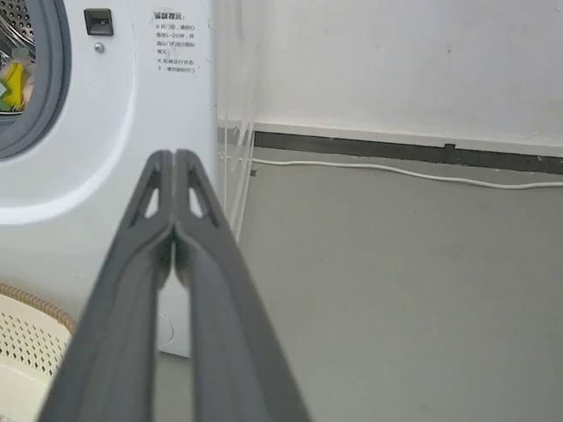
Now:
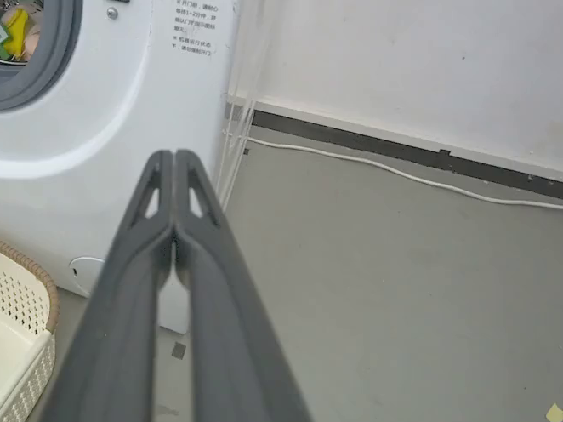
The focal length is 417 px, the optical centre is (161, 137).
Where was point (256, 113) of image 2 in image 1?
[256, 134]
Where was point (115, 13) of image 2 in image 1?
[101, 47]
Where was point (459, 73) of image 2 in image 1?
[447, 66]
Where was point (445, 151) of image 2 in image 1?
[450, 144]
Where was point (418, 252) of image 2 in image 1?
[441, 248]
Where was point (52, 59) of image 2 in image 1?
[48, 99]
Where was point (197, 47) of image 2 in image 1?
[181, 66]
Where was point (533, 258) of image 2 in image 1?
[559, 238]
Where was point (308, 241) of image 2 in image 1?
[328, 253]
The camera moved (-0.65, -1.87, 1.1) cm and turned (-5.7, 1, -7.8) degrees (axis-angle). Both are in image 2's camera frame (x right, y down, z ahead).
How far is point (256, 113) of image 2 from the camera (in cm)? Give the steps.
Same point in image 1: (256, 134)
Lens distortion: small
Without the rotation = (256, 134) rotated by (5.7, -1, 7.8) degrees = (251, 105)
Shift in y = 105 − 113 = -8 px, too small to triangulate
Depth by eye ≈ 93.8 cm
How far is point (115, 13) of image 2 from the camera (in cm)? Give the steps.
Same point in image 1: (101, 47)
Lens distortion: small
Without the rotation = (101, 47) rotated by (5.7, -1, 7.8) degrees = (108, -6)
Shift in y = -6 − 13 = -19 px
Pixels from centre = -6 − 137 = -143 px
Depth = (focal length × move down − pixels from centre × move ahead) / shift = (417 × (-1.87) − (-143) × 1.1) / (-19) = (-779.79 − (-157.3)) / (-19) = -622.49 / (-19) = 32.8 cm
